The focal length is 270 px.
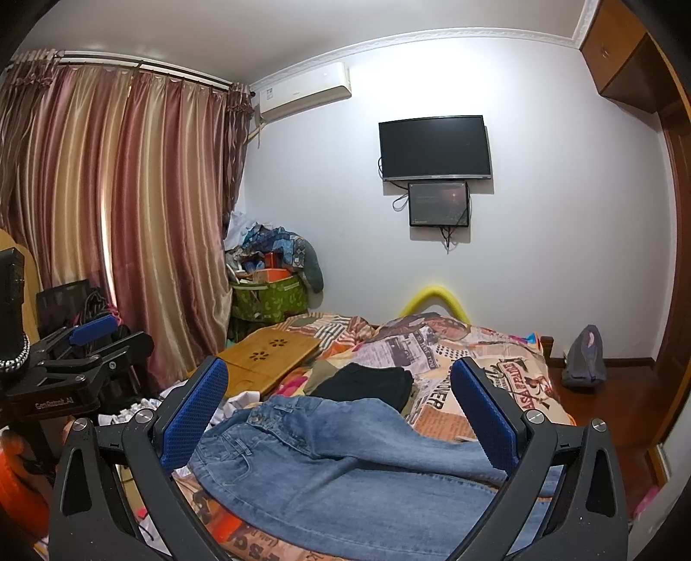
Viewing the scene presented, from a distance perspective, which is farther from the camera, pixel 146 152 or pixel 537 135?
pixel 146 152

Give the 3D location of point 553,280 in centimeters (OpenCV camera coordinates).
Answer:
(142.4, -4.3, 134.5)

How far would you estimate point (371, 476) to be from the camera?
0.351 m

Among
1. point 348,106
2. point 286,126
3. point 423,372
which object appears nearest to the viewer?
point 423,372

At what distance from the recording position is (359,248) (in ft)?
6.384

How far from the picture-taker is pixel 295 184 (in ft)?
6.799

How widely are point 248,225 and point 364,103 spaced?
1.369 metres

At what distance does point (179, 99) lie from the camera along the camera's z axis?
1.466 m

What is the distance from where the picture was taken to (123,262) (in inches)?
50.92

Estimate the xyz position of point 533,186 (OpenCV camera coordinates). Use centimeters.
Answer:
(124.9, -64.2, 128.1)

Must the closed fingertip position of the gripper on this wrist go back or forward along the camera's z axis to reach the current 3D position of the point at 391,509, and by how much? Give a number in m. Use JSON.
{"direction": "forward", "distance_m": 0.144}

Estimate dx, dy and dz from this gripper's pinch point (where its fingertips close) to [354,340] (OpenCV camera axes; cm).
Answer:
(8.1, 22.7, 117.4)

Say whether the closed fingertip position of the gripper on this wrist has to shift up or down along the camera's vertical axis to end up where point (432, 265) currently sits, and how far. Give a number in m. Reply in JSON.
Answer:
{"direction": "up", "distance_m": 0.183}

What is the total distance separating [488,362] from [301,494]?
2.274 feet

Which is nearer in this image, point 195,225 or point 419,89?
point 419,89

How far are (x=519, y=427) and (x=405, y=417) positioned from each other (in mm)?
556

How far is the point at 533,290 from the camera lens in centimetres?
142.9

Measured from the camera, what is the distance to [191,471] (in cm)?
36.6

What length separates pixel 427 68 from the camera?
4.467 ft

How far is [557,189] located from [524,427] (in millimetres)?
1890

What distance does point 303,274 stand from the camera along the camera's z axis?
6.711 ft

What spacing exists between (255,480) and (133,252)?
63.40 inches

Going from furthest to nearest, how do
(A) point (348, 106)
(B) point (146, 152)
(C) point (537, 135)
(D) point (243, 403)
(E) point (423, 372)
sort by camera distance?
(A) point (348, 106), (B) point (146, 152), (C) point (537, 135), (E) point (423, 372), (D) point (243, 403)

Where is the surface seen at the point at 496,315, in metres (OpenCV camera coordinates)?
(1.077, 0.197, 1.590)

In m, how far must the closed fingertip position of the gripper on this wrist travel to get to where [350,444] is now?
0.373

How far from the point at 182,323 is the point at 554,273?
252.7cm

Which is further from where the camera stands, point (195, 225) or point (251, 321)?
point (251, 321)
